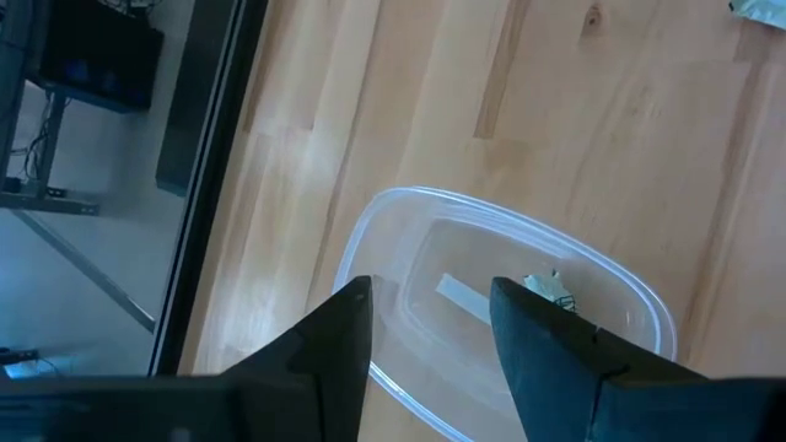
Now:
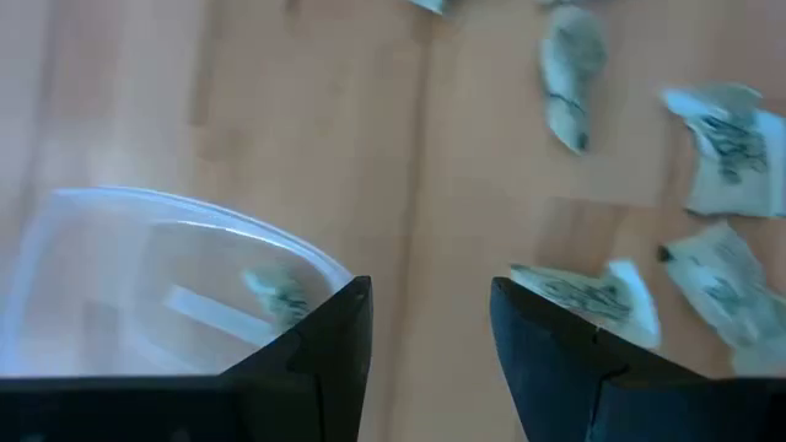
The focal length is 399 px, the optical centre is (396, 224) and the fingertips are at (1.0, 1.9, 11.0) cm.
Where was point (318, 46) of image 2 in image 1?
[618, 68]
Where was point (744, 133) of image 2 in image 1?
out of view
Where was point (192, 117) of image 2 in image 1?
[480, 131]
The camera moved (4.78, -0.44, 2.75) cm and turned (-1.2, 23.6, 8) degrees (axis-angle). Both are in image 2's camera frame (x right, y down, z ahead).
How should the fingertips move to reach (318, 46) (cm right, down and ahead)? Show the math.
In image 1: (618, 68)
Lens distortion: small
Corrected for the turn = (618, 68) rotated by (1.2, -23.6, -8) degrees = (415, 61)
Parallax in x = 415 − 318 = 97 px
Pixels from centre = 415 − 396 = 19 px
Depth = (focal length × move right − pixels from centre × move ahead) ÷ parallax = (399 × 4.78 − 19 × 2.75) ÷ 97 = (1907.22 − 52.25) ÷ 97 = 1854.97 ÷ 97 = 19.1 cm
Right of the camera = (x − centre x) × depth ÷ focal length = (318 − 396) × 19.1 ÷ 399 = -3.7 cm
Down from the camera = (y − centre y) × depth ÷ focal length = (46 − 224) × 19.1 ÷ 399 = -8.5 cm
Offset = (right, down, depth) − fingertips = (-3.7, -8.5, 19.1) − (1.0, 1.9, 11.0) = (-4.7, -10.4, 8.1) cm
Between the fingers? no
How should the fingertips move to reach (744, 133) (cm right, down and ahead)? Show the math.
In image 1: out of view, so can't triangulate
Depth ≈ 14.8 cm
Right of the camera ≈ 13.1 cm
Down from the camera ≈ -3.5 cm
Offset = (right, down, depth) − fingertips = (13.1, -3.5, 14.8) − (1.0, 1.9, 11.0) = (12.1, -5.4, 3.8) cm
Between the fingers? no
